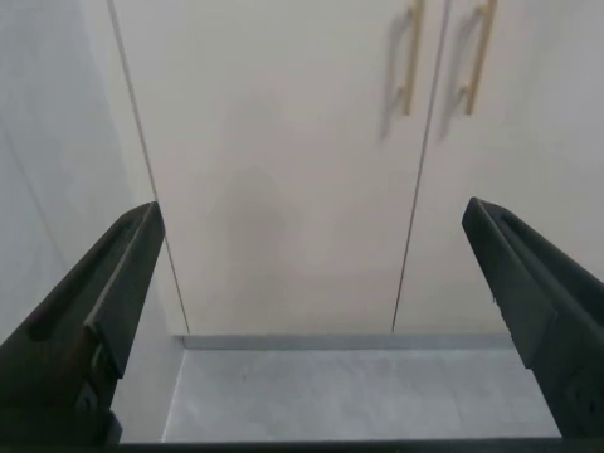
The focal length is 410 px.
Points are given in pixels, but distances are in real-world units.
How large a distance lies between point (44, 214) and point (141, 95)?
0.628ft

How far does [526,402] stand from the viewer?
0.795 metres

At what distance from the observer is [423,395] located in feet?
2.621

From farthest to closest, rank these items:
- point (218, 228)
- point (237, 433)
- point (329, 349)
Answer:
1. point (329, 349)
2. point (237, 433)
3. point (218, 228)

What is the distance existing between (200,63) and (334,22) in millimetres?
163

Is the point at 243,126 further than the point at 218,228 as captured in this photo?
No

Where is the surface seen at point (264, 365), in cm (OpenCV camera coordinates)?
(-7.8, 28.4, 83.3)

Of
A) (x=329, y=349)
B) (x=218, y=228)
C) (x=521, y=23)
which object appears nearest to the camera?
(x=521, y=23)

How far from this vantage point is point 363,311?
2.438ft

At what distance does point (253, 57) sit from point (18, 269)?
1.111 feet

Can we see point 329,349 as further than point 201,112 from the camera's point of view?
Yes

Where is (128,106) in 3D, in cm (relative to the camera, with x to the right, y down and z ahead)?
(-22.1, -15.3, 50.8)

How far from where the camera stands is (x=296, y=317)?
739mm

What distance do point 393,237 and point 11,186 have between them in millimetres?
503

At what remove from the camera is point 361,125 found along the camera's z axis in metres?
0.540

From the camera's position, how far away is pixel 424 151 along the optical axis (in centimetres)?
57.0

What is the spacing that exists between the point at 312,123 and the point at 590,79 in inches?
14.06

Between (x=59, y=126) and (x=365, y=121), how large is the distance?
0.360 m

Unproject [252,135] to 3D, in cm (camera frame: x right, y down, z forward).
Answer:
(-6.7, -12.1, 53.8)

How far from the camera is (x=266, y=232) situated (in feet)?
2.057

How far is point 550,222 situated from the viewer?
65.8 cm

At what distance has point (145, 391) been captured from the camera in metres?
0.650
